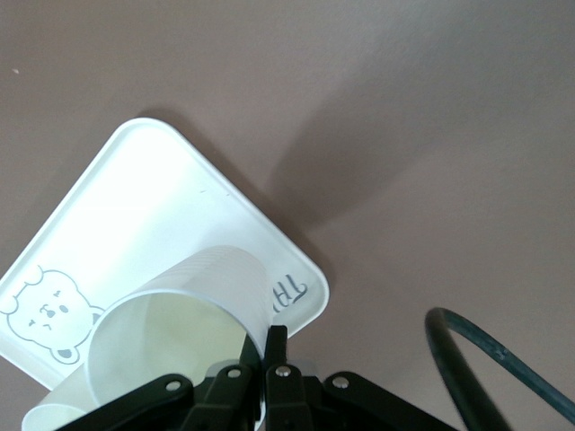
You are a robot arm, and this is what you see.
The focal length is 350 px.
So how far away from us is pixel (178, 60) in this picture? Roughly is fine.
25 cm
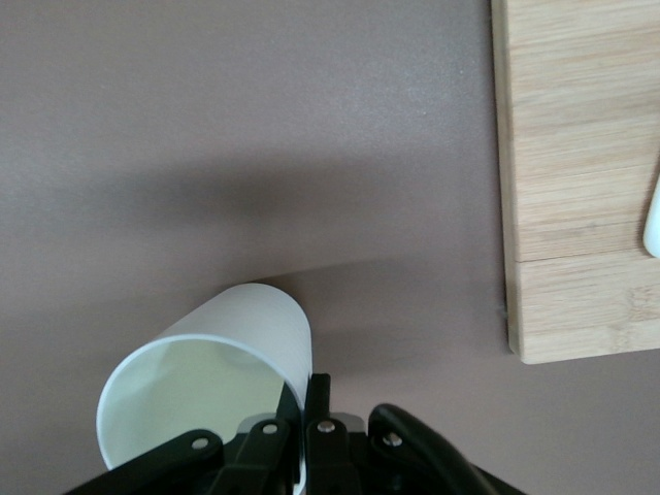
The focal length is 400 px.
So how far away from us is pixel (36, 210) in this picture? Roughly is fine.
19 cm
